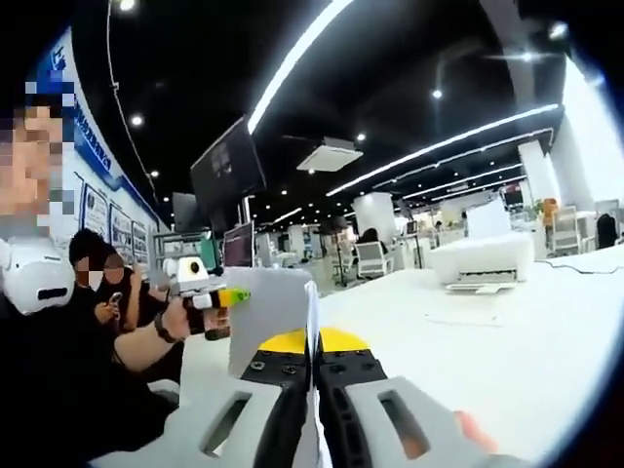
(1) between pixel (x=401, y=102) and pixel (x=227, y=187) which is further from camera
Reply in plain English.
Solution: Pixel (x=401, y=102), by depth.
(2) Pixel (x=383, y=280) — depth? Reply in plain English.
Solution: 1.01 m, roughly.
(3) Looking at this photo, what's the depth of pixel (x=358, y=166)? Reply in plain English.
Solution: Close to 4.51 m.
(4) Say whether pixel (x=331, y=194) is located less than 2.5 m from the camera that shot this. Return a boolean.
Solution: false
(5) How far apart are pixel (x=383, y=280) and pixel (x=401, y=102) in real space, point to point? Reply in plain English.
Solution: About 2.76 m.
